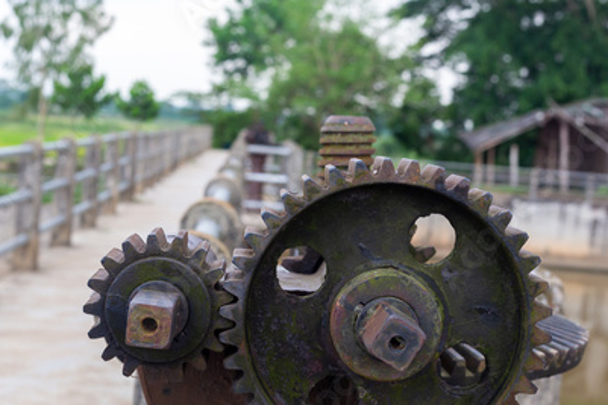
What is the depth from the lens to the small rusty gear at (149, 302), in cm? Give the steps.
Edges: (85, 302), (231, 302)
Actual size across the line of sight ≈ 20.1 cm
Size in pixels = 231 - 85 = 146 px
Focal length ≈ 880 px
Distance = focal length × actual size / size in pixels = 880 × 20.1 / 146 = 121.2 cm
